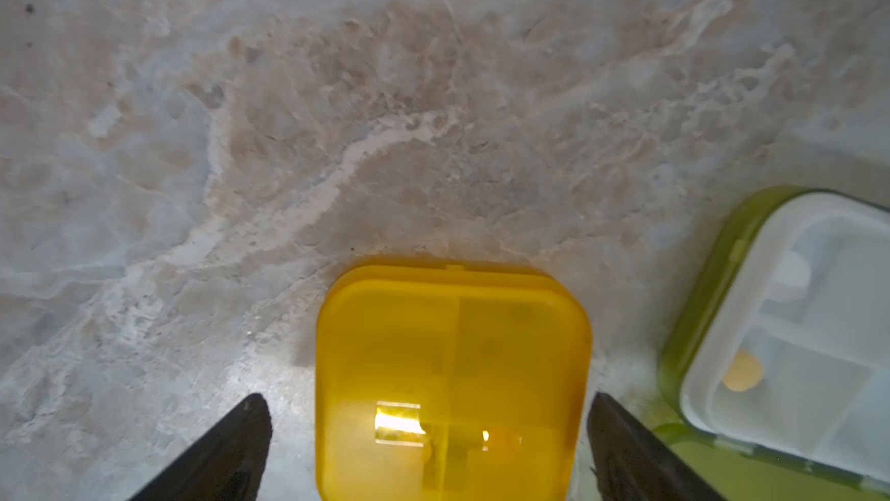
Would a robot be mistaken if it reported that the shut orange pillbox seen at (451, 365) appears left of the yellow-green pillbox seen at (807, 339) in the camera image?

No

Should I tell a person facing the camera to turn to their left from the shut orange pillbox seen at (451, 365) to find the yellow-green pillbox seen at (807, 339)?

Yes

